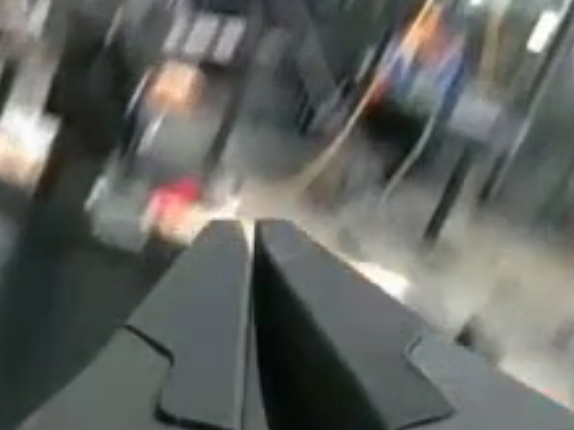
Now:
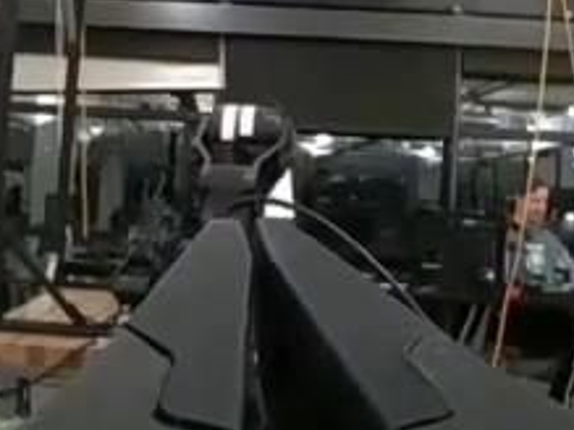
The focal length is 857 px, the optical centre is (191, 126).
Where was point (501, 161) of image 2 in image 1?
out of view
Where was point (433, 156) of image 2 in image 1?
out of view
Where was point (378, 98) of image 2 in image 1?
out of view
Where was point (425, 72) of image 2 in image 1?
out of view
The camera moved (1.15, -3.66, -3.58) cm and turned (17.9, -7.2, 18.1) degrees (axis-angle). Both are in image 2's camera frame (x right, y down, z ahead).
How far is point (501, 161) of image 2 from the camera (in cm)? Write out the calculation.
Match in image 1: out of view, so can't triangulate
Estimated depth ≈ 491.4 cm
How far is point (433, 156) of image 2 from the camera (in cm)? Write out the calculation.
Match in image 1: out of view, so can't triangulate
Estimated depth ≈ 493.5 cm
